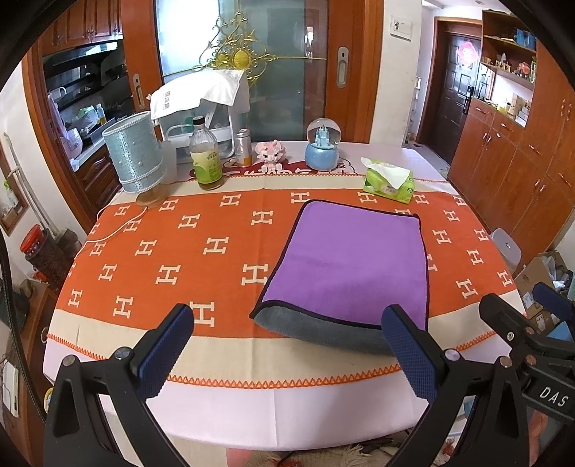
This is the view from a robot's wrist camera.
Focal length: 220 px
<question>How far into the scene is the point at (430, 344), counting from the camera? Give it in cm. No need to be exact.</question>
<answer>7 cm</answer>
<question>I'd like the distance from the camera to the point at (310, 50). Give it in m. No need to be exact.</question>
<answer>0.59 m</answer>
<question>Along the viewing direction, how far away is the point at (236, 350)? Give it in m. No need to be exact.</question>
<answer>0.29 m</answer>
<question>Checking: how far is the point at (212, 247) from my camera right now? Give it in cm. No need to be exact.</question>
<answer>44 cm</answer>
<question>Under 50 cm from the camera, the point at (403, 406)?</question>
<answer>Yes</answer>
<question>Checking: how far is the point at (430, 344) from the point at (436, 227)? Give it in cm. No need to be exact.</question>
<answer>52 cm</answer>
